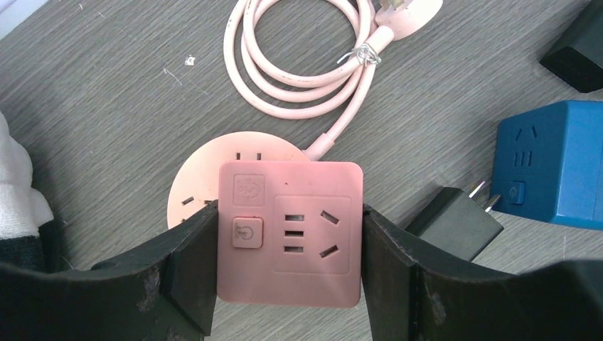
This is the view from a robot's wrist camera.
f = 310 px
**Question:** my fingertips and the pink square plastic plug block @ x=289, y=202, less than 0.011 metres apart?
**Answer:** no

